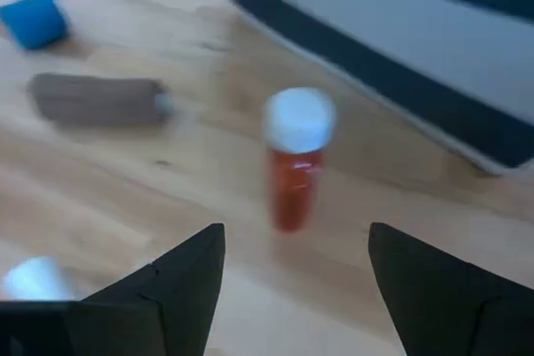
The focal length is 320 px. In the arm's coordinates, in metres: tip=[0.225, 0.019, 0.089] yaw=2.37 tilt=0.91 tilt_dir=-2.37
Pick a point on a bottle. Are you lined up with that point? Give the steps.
Bottle: at (293, 156)
Spot straight below the gripper: (275, 302)
Error right in the picture: about 0.004 m
Error up in the picture: about 0.055 m
Picture right, in the arm's axes = (cos(yaw), sin(yaw)) = (cos(2.37), sin(2.37)) = (-0.717, 0.697)
Picture up, in the arm's axes = (-sin(yaw), cos(yaw)) = (-0.697, -0.717)
Move = error right * picture right + error up * picture up = 0.004 * (-0.717, 0.697) + 0.055 * (-0.697, -0.717) = (-0.041, -0.037) m
Goal = tip + move = (0.225, 0.019) + (-0.041, -0.037) = (0.184, -0.018) m
Distance to move = sqrt((-0.041)^2 + (-0.037)^2) = 0.055 m
Lined up (within 0.02 m)? 0.055 >= 0.02, so no
